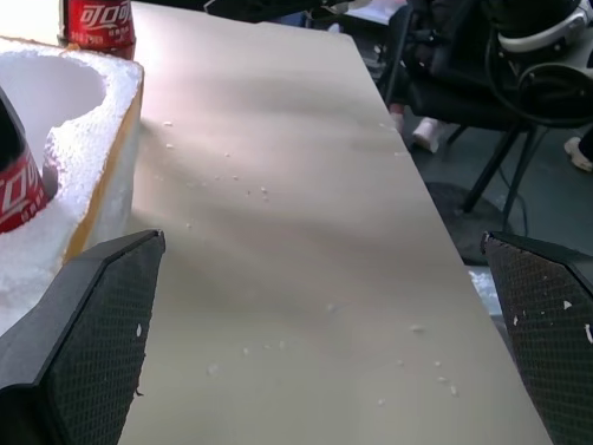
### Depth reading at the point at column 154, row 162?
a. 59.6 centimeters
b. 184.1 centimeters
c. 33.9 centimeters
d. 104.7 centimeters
c.

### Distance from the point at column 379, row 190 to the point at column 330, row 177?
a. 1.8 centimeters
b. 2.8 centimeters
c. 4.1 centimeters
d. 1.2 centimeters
c.

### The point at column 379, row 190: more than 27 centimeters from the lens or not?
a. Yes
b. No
a.

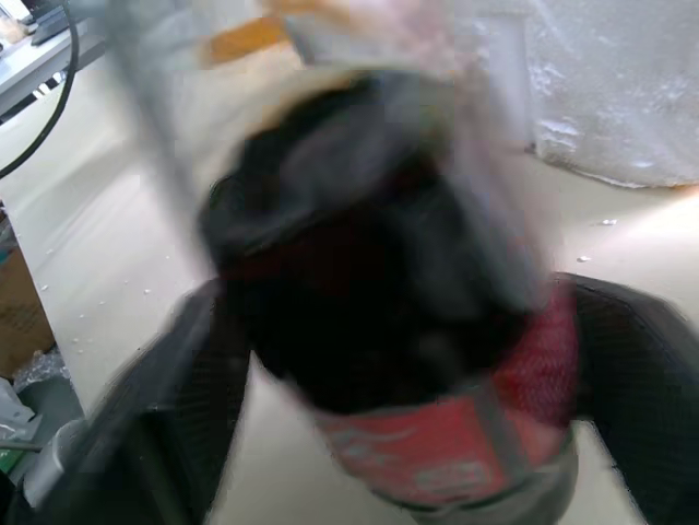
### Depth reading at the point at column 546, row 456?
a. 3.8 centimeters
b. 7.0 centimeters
b.

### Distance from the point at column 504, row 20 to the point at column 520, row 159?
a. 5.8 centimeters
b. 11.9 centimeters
a.

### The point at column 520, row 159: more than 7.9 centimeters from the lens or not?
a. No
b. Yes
b.

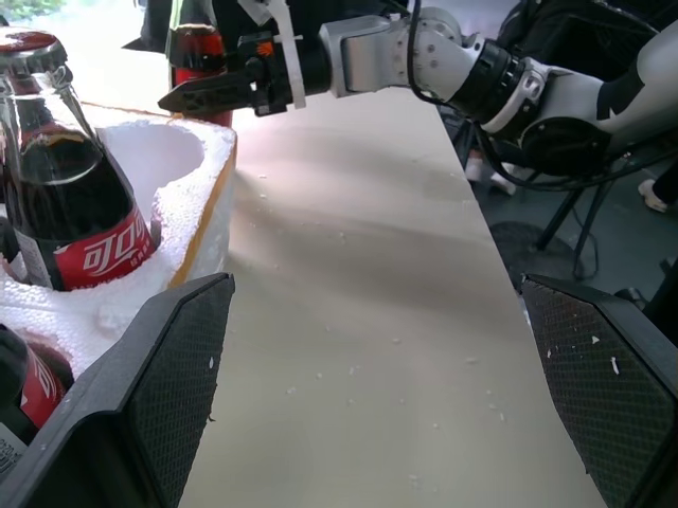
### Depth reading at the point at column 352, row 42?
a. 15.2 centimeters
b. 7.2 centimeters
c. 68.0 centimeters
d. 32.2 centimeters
d.

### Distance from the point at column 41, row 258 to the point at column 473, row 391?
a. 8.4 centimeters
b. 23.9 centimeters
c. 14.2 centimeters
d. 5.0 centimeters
b.

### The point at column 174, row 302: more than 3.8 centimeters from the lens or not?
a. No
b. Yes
b.

